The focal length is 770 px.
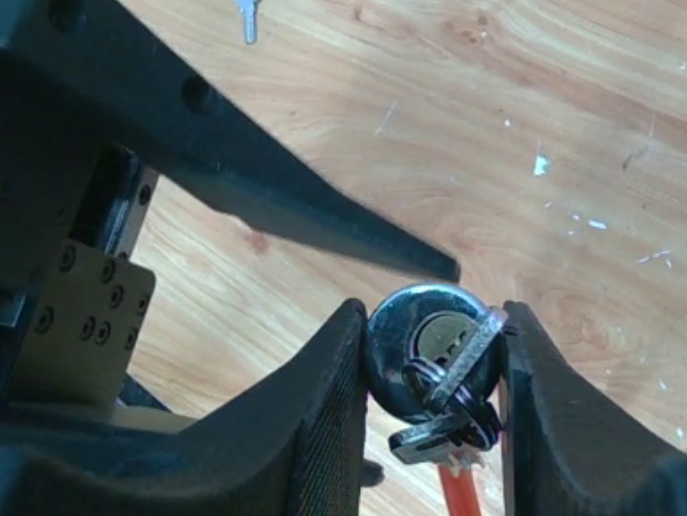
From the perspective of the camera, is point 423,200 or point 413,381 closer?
point 413,381

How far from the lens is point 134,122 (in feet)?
0.540

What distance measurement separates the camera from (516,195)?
1.225 feet

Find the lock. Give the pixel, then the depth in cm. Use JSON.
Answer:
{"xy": [409, 327], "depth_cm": 13.2}

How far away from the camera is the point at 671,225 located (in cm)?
33.1

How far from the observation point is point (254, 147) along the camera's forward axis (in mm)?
183

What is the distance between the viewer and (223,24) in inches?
19.23

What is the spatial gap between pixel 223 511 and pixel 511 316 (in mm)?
83

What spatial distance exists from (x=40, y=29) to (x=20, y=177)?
35 millimetres

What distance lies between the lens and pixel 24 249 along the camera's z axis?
0.173 meters

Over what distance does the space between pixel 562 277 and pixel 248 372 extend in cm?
19.1

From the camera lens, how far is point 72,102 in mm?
164

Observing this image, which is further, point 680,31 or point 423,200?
point 423,200

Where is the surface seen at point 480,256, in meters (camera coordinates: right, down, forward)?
(0.070, -0.001, 0.381)

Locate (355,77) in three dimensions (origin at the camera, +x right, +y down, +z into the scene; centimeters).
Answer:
(0.8, -10.1, 43.1)

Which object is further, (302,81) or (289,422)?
(302,81)

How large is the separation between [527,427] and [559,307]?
0.278 meters

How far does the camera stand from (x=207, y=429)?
9.0 cm
